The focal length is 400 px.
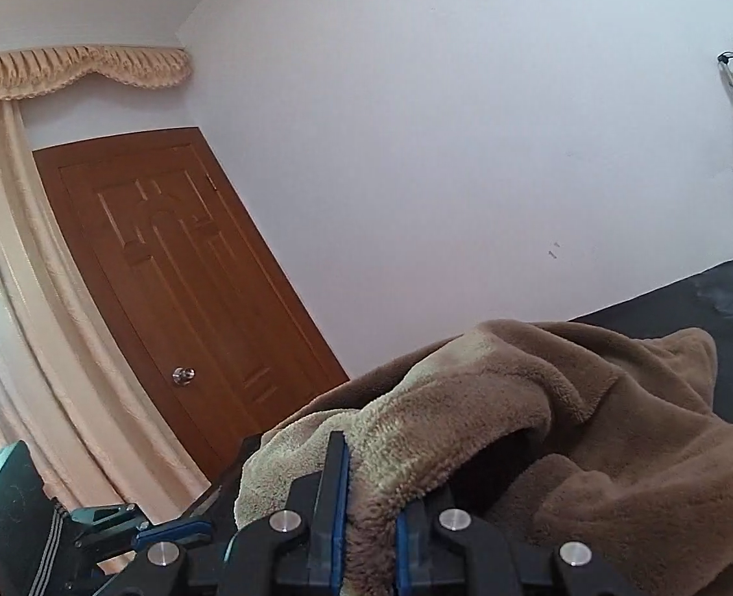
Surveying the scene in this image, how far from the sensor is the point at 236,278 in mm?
1845

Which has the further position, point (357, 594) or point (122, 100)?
point (122, 100)

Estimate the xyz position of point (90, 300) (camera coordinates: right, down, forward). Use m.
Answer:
(-0.962, -0.016, 1.170)

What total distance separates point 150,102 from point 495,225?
1897 millimetres

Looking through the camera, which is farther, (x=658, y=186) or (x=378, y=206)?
(x=378, y=206)

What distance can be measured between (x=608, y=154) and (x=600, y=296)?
1.836 feet

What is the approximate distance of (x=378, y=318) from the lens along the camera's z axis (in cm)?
188.2

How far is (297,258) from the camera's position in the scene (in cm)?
198.2

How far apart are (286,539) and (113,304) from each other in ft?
5.134

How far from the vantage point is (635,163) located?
1198 mm

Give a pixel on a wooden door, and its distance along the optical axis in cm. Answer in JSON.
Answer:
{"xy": [180, 273], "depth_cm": 162.2}

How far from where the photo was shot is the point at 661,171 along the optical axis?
3.789 feet

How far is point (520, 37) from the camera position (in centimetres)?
121.4

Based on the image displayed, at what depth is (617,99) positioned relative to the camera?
114.4 centimetres

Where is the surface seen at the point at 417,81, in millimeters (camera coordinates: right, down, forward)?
(201, -874, 1445)

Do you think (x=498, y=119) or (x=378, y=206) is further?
(x=378, y=206)

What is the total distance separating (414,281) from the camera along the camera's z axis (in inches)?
68.58

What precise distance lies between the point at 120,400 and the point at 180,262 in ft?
2.381
